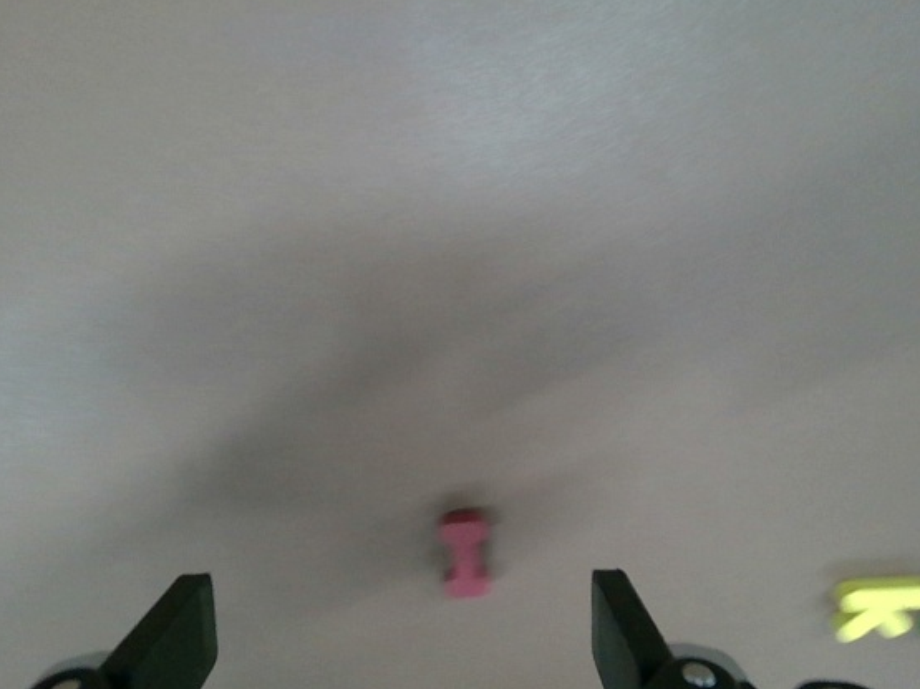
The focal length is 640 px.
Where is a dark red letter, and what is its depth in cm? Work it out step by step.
Location: (468, 550)
Edge pixels: (464, 509), (464, 597)
Apparent span = 597 - 509 = 88 px
Actual span ≈ 3.3 cm
Distance = focal length · actual span / apparent span = 640 · 3.3 / 88 = 24.0 cm
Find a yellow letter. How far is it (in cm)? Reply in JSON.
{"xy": [884, 608], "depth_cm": 24.2}
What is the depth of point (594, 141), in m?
0.205
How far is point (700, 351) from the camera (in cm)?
22.2
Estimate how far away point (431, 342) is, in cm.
21.8
